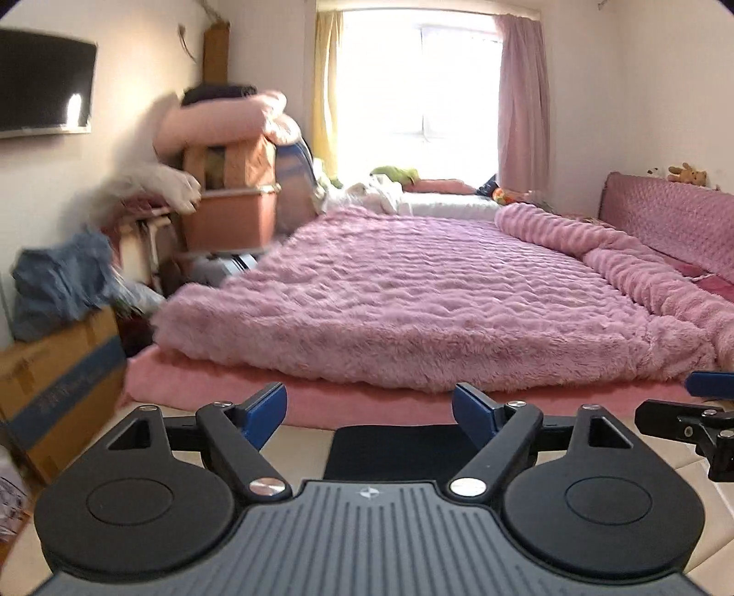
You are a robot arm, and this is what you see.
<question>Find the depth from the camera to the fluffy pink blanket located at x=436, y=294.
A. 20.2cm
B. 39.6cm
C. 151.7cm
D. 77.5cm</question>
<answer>D.</answer>
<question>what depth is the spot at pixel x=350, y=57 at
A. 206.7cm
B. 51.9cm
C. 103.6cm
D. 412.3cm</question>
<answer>A.</answer>
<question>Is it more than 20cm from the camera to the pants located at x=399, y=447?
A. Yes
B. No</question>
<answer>A.</answer>
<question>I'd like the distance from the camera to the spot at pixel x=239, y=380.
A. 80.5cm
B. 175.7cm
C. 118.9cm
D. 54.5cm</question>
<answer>D.</answer>
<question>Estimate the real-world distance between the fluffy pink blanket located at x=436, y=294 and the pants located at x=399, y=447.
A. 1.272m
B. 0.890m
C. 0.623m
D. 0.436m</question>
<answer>D.</answer>
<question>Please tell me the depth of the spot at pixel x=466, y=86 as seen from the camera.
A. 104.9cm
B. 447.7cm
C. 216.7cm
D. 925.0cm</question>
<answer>C.</answer>
